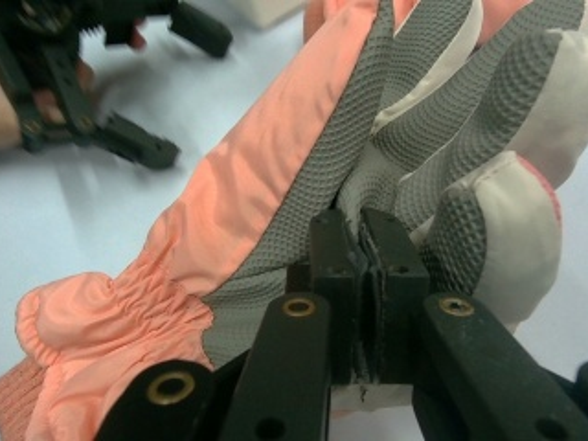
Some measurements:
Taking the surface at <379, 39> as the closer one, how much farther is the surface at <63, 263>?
5.3 in
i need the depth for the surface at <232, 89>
10.3 in
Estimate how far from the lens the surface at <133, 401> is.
2.1 in
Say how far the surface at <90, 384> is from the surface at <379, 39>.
5.7 in
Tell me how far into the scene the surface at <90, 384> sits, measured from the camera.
5.7 in
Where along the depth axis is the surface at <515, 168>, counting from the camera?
2.8 in
